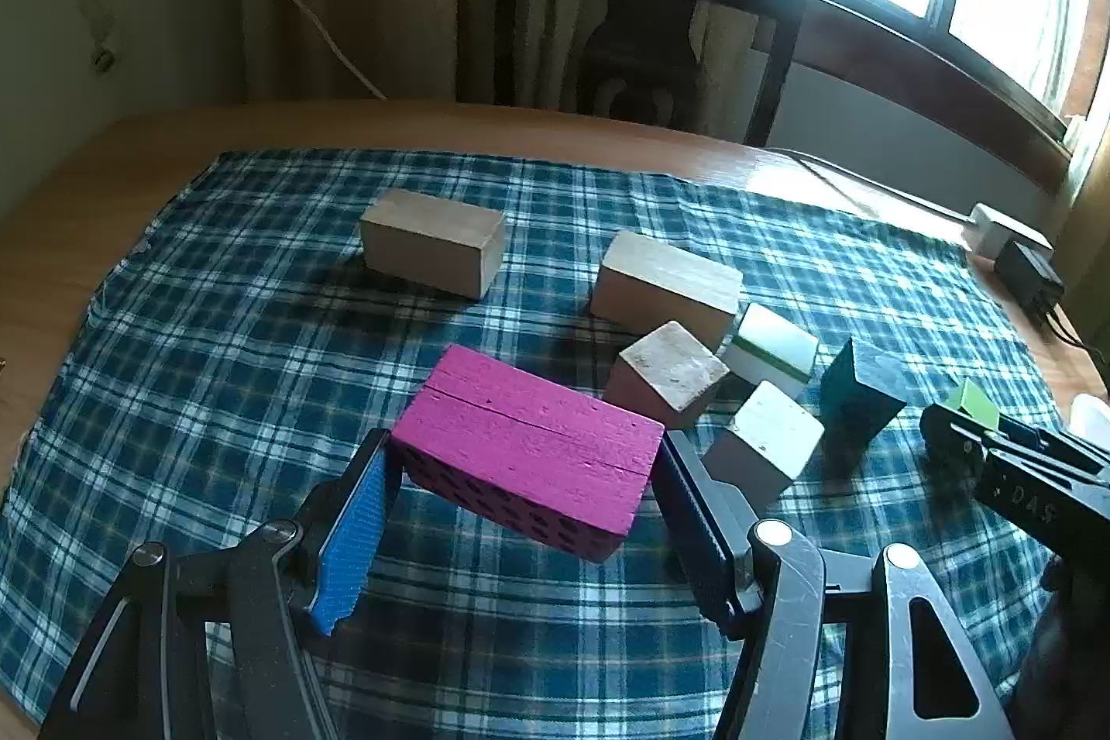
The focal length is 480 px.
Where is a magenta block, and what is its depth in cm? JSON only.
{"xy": [533, 455], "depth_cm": 10.3}
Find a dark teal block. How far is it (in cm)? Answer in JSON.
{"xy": [864, 388], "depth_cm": 15.4}
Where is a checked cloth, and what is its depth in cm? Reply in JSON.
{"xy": [228, 371], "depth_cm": 17.0}
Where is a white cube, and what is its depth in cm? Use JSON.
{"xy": [765, 448], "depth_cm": 13.2}
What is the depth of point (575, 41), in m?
0.536
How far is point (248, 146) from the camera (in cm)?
31.3
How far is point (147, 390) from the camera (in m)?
0.157
